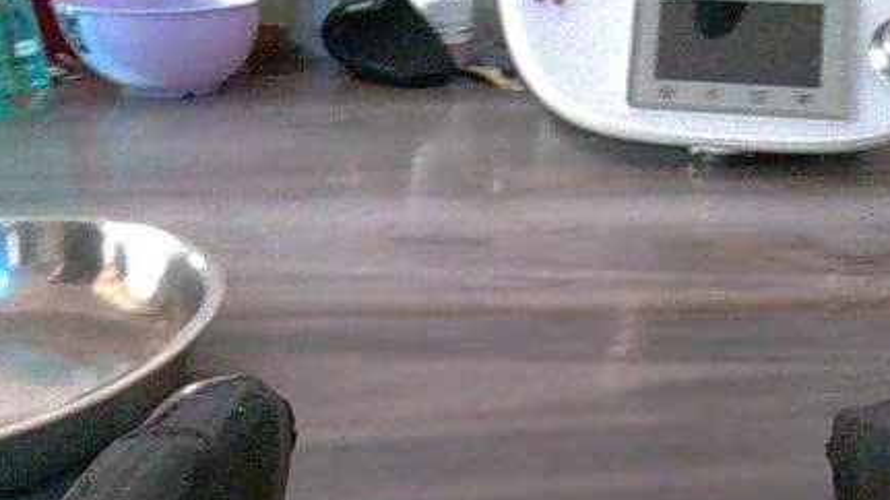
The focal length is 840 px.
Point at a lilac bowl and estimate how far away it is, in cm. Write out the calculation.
Location: (147, 56)
Opposite edges: (69, 41), (255, 41)
Size in the image = 255 - 69 = 186 px
Physical size ≈ 12.4 cm
Depth = focal length · physical size / size in the image = 840 · 12.4 / 186 = 56.0 cm
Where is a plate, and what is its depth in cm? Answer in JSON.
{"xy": [5, 344], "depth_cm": 26.3}
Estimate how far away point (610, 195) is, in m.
0.427
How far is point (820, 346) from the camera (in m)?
0.285
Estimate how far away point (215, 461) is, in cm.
7.8
